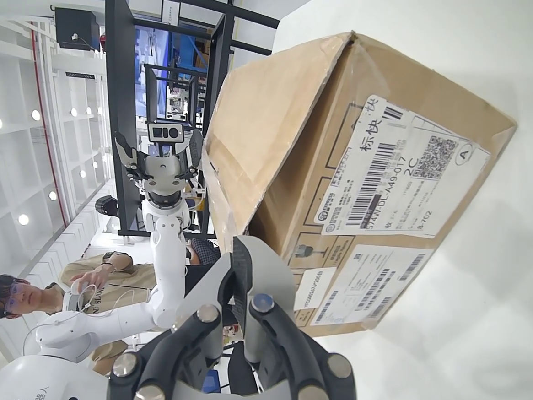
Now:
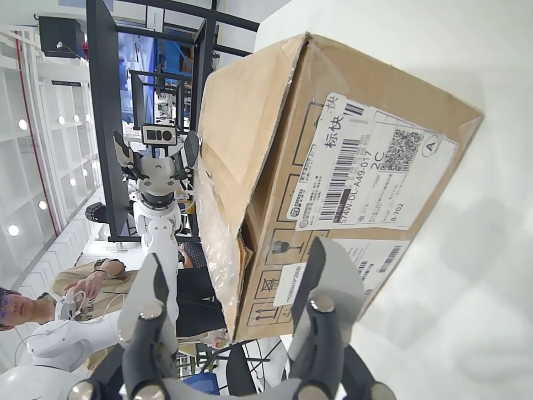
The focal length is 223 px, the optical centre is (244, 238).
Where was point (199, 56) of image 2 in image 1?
[215, 52]
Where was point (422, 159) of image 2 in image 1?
[454, 167]
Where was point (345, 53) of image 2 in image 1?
[389, 55]
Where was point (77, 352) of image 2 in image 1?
[84, 344]
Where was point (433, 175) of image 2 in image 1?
[464, 184]
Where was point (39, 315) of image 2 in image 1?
[47, 304]
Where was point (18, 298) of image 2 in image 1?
[27, 287]
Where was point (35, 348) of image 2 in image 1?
[44, 338]
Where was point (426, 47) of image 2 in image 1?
[459, 51]
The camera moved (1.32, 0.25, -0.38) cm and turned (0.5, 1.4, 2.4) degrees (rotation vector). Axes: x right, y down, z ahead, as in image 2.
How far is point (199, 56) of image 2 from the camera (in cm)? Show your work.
Same point in image 1: (215, 52)
Lens distortion: too large to triangulate
Estimated depth: about 88.4 cm
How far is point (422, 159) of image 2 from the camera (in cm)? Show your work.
Same point in image 1: (454, 167)
Lens distortion: too large to triangulate
Estimated depth: about 15.4 cm
